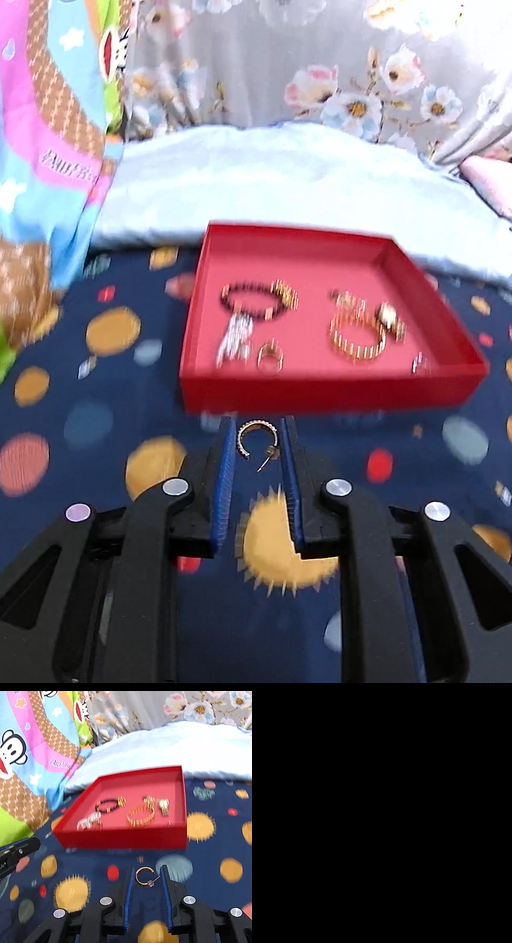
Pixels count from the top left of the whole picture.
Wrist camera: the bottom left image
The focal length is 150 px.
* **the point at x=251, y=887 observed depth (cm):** 13.1
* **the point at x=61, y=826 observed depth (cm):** 29.5
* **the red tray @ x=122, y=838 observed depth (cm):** 22.8
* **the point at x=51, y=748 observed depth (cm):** 64.1
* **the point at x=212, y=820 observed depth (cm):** 24.6
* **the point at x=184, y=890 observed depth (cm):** 8.2
